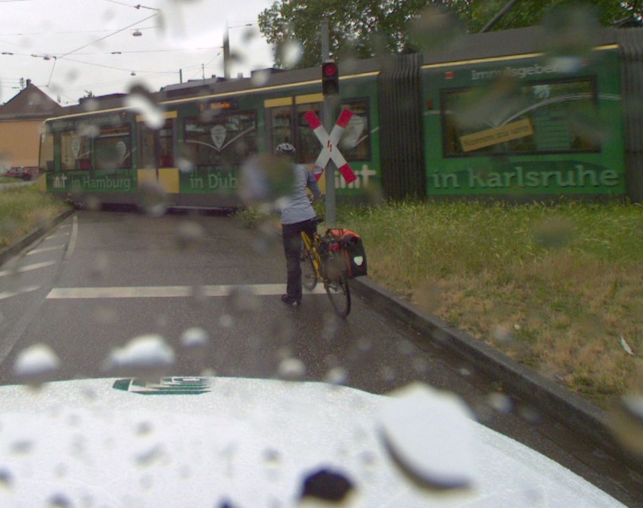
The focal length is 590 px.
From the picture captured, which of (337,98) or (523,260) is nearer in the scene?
(523,260)

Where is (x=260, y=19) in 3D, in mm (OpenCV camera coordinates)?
(-992, -3786, 9404)

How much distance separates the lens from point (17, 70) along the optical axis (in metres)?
7.67

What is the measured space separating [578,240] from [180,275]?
4686 millimetres

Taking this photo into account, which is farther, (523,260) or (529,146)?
(529,146)

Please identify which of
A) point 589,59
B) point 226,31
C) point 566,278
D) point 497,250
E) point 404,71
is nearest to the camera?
point 566,278

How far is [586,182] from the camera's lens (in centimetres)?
1129

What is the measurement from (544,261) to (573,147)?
15.7 feet

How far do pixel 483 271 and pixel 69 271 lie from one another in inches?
193

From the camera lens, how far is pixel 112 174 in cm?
1592

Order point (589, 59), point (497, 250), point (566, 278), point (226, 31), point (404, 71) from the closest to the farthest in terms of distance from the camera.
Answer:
point (566, 278) → point (497, 250) → point (589, 59) → point (404, 71) → point (226, 31)

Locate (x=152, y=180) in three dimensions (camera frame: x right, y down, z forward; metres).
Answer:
(-4.54, -1.86, 15.20)

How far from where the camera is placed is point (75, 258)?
27.3ft

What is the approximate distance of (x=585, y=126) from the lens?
11113mm

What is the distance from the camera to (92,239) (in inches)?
406

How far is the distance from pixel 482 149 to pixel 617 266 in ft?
15.2

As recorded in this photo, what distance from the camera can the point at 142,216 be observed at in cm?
1391

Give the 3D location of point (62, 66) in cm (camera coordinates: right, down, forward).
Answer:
(-387, -274, 798)

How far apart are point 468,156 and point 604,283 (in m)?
5.30

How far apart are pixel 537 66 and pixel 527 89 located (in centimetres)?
41

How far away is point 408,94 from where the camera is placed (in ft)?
38.5

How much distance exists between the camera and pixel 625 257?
7674 mm

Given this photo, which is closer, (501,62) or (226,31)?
(501,62)
